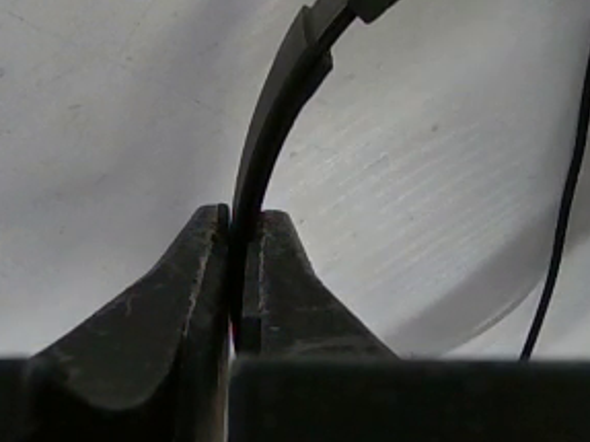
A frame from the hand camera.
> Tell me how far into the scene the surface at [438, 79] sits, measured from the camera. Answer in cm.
About 18.3 centimetres.
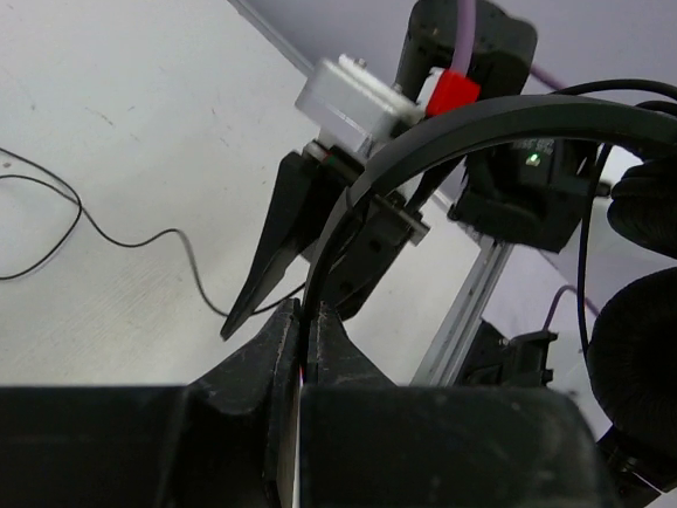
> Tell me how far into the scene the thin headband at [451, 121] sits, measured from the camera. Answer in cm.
About 10.9 centimetres.
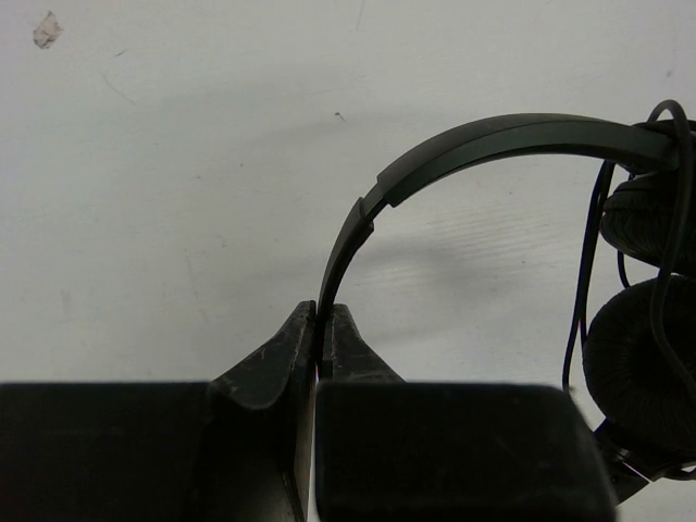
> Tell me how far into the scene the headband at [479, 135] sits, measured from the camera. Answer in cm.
About 10.4 centimetres.
